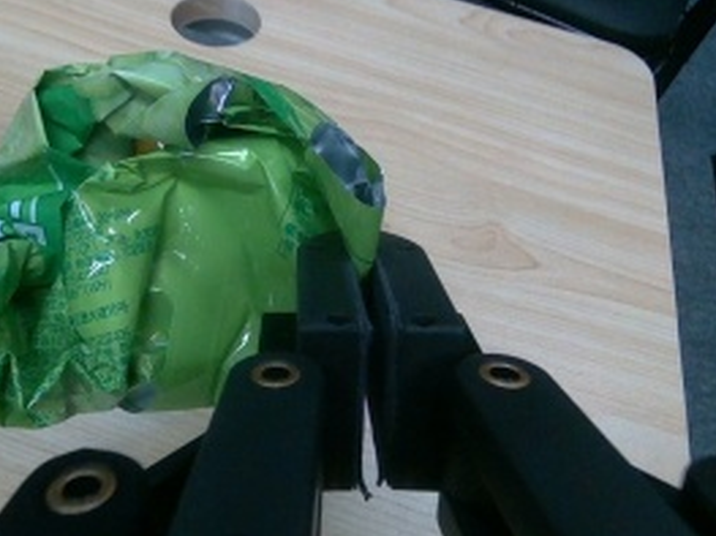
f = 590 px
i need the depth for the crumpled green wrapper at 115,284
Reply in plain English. The camera sees the crumpled green wrapper at 115,284 at a depth of 9 centimeters.
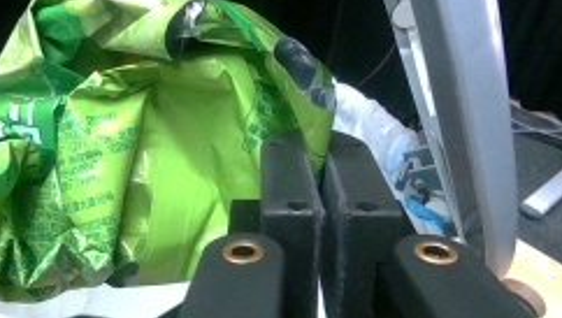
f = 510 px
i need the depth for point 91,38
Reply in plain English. The camera sees point 91,38 at a depth of 11 centimeters.
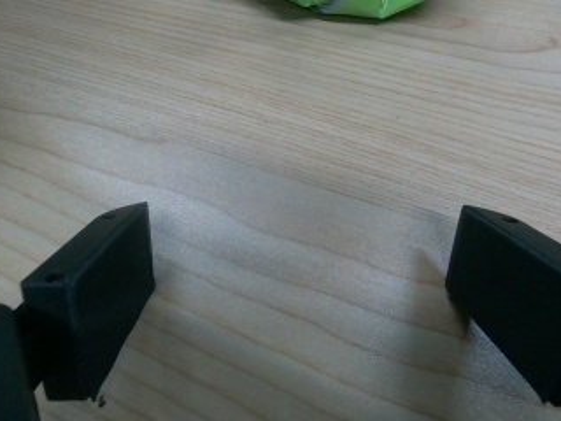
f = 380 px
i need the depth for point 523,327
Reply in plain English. The camera sees point 523,327 at a depth of 7 centimeters.
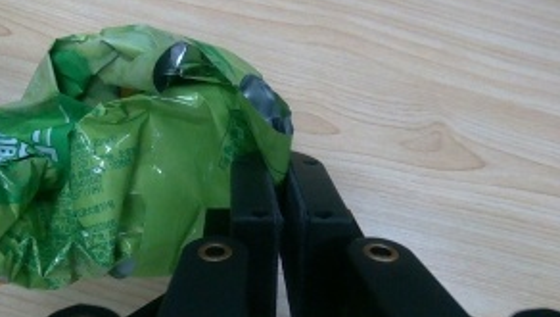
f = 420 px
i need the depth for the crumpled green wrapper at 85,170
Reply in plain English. The camera sees the crumpled green wrapper at 85,170 at a depth of 9 centimeters.
